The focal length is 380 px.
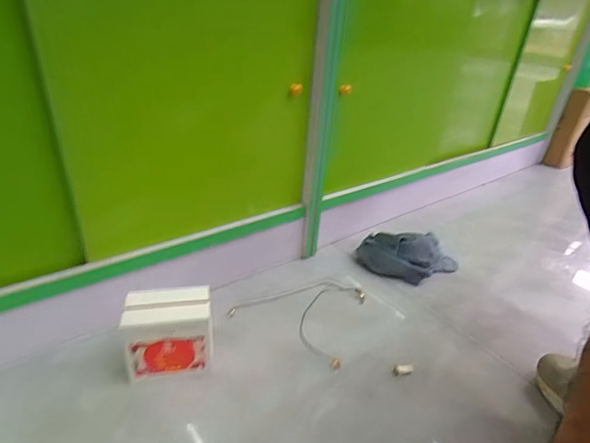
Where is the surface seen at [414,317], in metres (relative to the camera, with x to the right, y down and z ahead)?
(0.214, 0.172, 0.680)

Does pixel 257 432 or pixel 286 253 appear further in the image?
pixel 286 253

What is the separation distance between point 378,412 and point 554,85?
137.3 cm

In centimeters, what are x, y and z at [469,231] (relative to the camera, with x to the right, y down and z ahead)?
(44.7, 2.7, 97.2)

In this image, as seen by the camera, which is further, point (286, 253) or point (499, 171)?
point (499, 171)

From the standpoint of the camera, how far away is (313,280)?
2.519 ft

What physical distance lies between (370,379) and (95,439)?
372mm

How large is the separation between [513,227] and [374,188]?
440 millimetres

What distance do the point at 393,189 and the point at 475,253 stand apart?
0.25 meters

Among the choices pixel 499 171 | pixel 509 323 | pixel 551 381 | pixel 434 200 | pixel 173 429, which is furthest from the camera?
pixel 499 171

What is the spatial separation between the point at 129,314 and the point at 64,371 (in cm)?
14.8

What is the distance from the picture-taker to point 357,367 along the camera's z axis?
1.927 feet

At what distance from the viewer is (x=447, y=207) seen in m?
1.13

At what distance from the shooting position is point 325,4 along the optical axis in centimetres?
73.7

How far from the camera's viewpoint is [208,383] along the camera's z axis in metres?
0.54

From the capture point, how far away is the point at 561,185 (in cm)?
125.1

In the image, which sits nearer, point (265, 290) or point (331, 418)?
point (331, 418)

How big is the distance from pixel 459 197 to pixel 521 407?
719mm

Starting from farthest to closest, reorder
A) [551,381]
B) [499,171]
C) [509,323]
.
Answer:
1. [499,171]
2. [509,323]
3. [551,381]

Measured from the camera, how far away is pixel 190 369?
1.771 ft

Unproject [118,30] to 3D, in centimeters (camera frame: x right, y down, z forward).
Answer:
(-17.9, -19.3, 38.3)

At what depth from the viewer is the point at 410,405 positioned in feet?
1.75

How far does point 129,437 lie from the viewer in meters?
0.46
